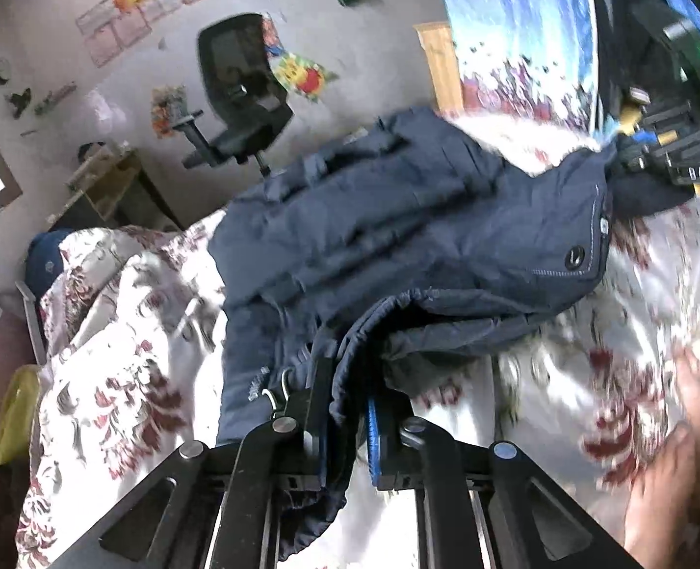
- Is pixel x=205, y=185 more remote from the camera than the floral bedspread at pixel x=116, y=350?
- yep
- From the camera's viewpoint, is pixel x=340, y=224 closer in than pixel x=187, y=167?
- yep
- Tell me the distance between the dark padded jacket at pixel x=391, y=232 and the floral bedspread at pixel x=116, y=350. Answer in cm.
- ~40.9 cm
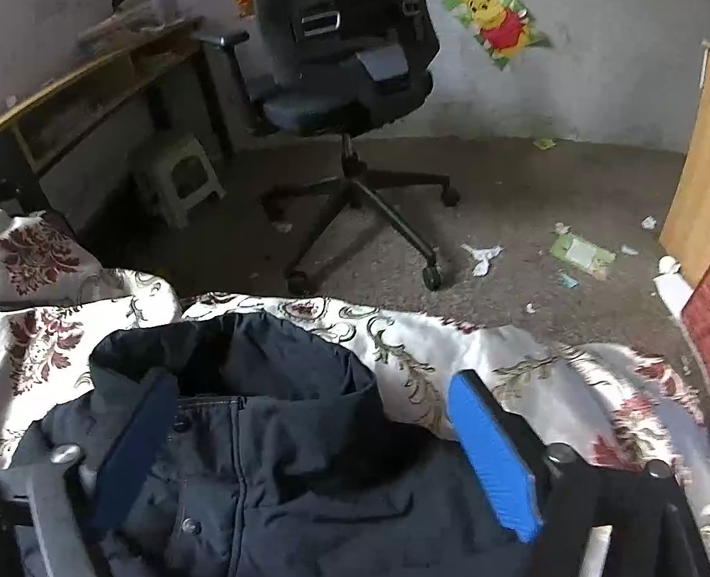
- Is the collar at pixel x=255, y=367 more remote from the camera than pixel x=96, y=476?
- yep
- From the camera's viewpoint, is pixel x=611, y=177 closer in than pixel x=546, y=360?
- nope
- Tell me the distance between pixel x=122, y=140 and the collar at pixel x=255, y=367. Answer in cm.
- ~158.8 cm
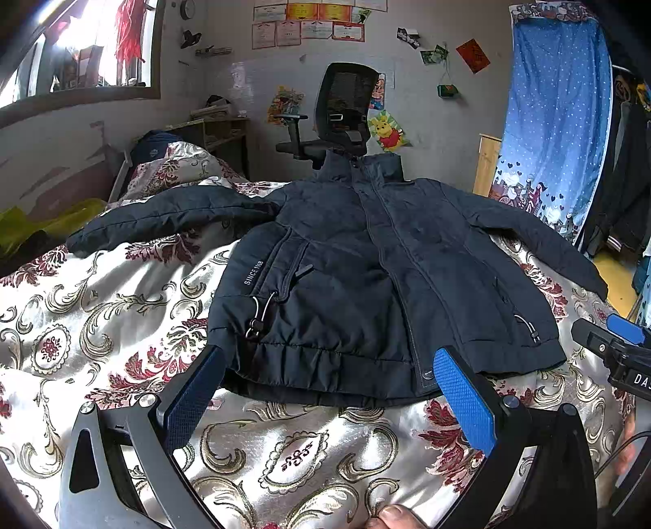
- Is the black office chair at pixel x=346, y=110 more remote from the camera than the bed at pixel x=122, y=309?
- yep
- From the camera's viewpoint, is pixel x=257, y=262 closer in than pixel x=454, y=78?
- yep
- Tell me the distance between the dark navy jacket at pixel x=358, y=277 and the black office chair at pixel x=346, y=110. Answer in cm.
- ~128.3 cm
